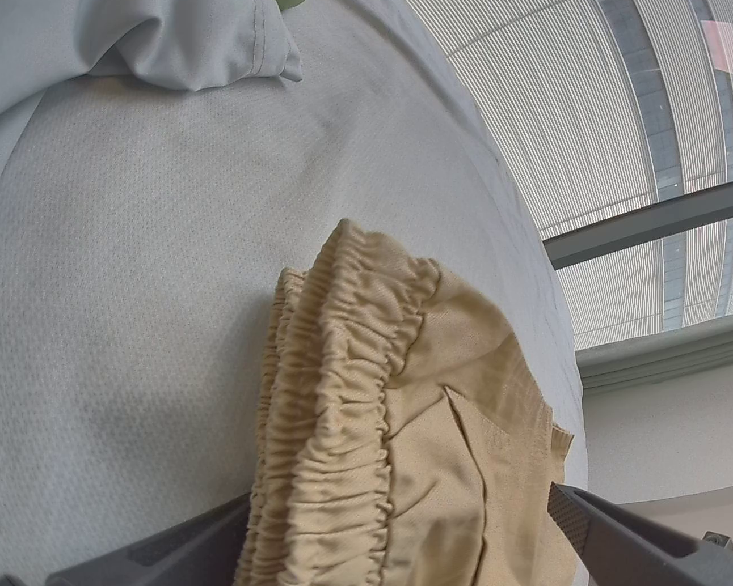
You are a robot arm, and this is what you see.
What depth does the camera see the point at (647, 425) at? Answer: 116.4 centimeters
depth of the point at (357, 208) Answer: 17.1 centimeters
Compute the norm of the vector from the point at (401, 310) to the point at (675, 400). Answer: 222.2 centimeters
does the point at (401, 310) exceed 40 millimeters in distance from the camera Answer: Yes
